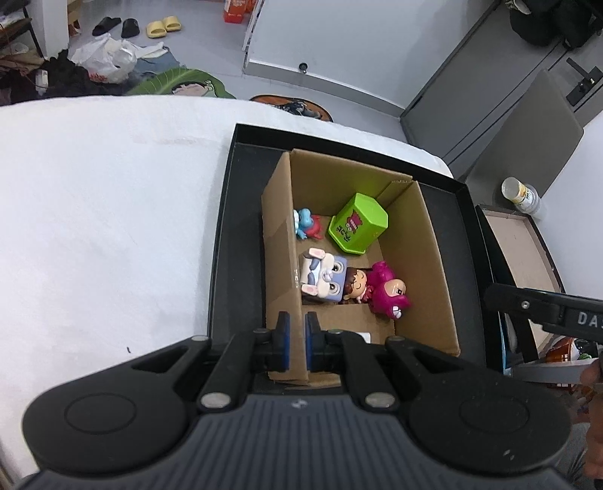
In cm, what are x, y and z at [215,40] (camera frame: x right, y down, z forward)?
(-48.2, -123.2, 123.1)

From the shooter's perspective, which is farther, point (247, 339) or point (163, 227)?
point (163, 227)

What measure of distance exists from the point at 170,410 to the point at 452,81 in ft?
5.14

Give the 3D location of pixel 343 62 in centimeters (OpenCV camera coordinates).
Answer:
(22.2, -95.2, 116.0)

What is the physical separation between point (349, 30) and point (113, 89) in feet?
3.51

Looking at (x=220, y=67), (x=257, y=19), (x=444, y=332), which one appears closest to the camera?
(x=444, y=332)

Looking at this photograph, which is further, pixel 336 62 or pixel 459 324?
pixel 336 62

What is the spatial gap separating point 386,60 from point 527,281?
1216 mm

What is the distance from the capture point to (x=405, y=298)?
0.28 meters

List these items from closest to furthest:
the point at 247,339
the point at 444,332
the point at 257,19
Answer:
1. the point at 247,339
2. the point at 444,332
3. the point at 257,19

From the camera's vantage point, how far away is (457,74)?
3.341ft

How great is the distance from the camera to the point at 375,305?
29.0 cm

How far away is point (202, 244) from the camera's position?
0.944 ft

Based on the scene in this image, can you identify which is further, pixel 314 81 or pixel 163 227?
pixel 314 81

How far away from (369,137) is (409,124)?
1.19 meters

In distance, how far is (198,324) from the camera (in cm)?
25.3

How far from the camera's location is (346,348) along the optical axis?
3.53 inches

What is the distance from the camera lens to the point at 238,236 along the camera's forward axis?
0.998 feet

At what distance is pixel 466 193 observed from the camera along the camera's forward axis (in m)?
0.45

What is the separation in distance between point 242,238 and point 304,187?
0.286ft

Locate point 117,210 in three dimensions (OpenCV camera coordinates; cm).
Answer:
(-20.5, -4.8, 26.8)

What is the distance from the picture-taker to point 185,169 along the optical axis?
0.32 metres

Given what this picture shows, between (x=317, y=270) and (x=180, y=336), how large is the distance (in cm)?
14.7
